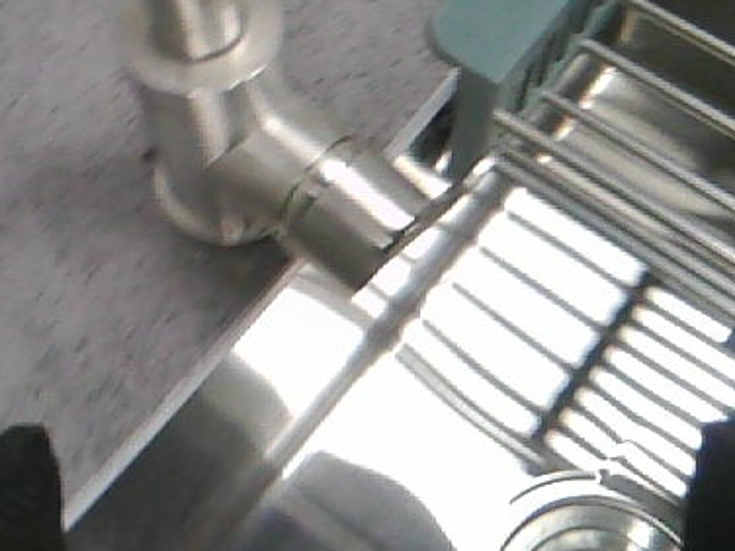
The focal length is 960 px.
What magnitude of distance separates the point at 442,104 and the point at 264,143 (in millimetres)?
124

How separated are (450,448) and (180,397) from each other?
204 mm

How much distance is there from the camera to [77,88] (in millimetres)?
339

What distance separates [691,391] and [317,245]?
28.8 centimetres

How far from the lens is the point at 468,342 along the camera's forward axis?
0.493m

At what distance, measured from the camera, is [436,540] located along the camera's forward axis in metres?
0.454

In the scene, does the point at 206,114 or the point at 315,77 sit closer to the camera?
the point at 206,114

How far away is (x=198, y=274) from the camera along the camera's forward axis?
32.0cm

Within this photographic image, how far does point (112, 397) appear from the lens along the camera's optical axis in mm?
305

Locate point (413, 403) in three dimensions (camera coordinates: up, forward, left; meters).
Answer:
(-0.062, 0.478, -0.022)

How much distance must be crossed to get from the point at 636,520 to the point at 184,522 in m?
0.197

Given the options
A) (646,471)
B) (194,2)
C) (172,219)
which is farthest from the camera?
(646,471)

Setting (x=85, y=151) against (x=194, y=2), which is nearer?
(x=194, y=2)

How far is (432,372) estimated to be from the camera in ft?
1.593

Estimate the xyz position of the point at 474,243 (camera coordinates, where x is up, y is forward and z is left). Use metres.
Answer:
(0.017, 0.508, -0.056)

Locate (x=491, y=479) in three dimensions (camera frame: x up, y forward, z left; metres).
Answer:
(-0.095, 0.463, -0.057)

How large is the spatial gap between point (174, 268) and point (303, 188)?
0.286 ft

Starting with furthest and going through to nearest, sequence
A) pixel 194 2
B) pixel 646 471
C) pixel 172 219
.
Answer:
pixel 646 471 → pixel 172 219 → pixel 194 2

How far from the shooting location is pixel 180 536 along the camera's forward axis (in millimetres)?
414

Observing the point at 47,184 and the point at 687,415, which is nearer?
the point at 47,184

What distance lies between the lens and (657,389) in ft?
1.572

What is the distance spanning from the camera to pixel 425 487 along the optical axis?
464mm

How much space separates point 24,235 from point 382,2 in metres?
0.156
